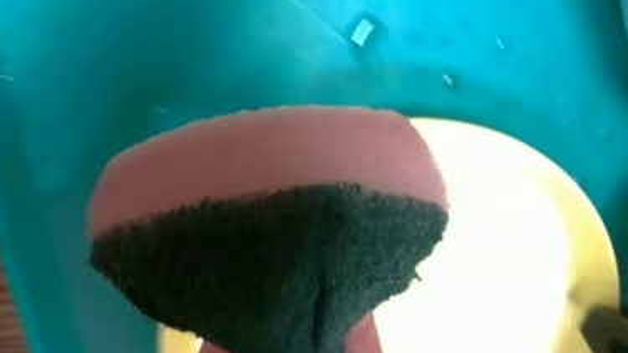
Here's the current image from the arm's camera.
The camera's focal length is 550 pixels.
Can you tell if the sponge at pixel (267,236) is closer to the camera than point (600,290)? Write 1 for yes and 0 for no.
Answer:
1
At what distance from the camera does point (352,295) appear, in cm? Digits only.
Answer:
9.5
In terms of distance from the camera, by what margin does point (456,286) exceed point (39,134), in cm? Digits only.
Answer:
3.9
